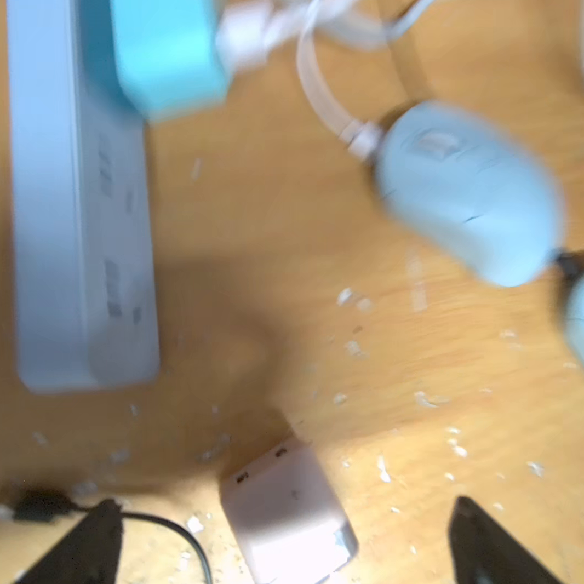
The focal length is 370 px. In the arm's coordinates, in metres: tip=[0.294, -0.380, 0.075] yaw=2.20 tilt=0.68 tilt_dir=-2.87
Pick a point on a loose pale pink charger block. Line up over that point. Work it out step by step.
Loose pale pink charger block: at (285, 521)
Where the gripper would land: (237, 459)
Offset right in the image ≈ 0.014 m
Offset up in the image ≈ -0.015 m
Image right, in the arm's axes = (cos(yaw), sin(yaw)) = (cos(2.20), sin(2.20)) = (-0.589, 0.808)
Image up, in the arm's axes = (-sin(yaw), cos(yaw)) = (-0.808, -0.589)
Move = offset right × image right + offset up × image up = 0.014 × (-0.589, 0.808) + (-0.015) × (-0.808, -0.589) = (0.004, 0.020) m
Goal = tip + move = (0.294, -0.380) + (0.004, 0.020) = (0.298, -0.360) m
Length of the move = √(0.004² + 0.020²) = 0.02040 m
Lined up already (within 0.02 m)? 0.02040 ≥ 0.02, so no
